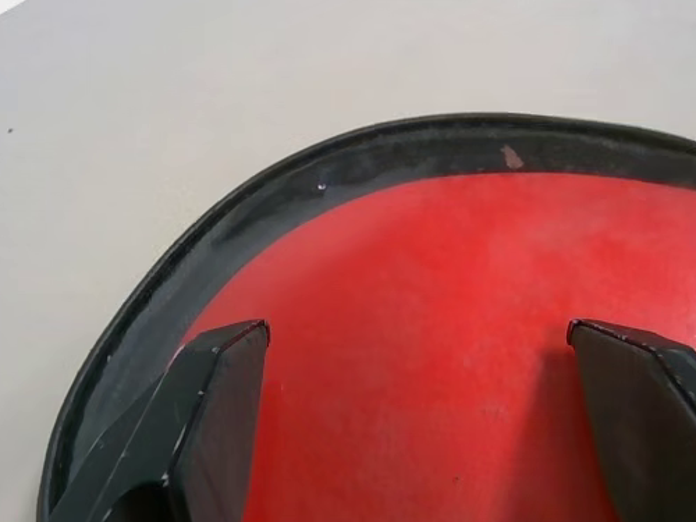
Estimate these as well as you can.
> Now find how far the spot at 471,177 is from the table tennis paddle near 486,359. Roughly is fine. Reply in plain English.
distance from the table tennis paddle near 486,359 to the spot at 471,177 is roughly 5 centimeters
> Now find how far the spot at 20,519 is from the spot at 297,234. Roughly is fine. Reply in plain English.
distance from the spot at 297,234 to the spot at 20,519 is roughly 8 centimeters
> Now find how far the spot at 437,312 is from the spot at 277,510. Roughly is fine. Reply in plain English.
distance from the spot at 277,510 to the spot at 437,312 is roughly 5 centimeters
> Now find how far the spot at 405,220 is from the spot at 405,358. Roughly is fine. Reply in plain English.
distance from the spot at 405,358 to the spot at 405,220 is roughly 4 centimeters
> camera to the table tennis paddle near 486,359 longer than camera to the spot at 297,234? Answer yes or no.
No.
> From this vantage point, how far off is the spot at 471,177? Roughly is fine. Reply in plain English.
The distance between the lens and the spot at 471,177 is 14 centimeters.
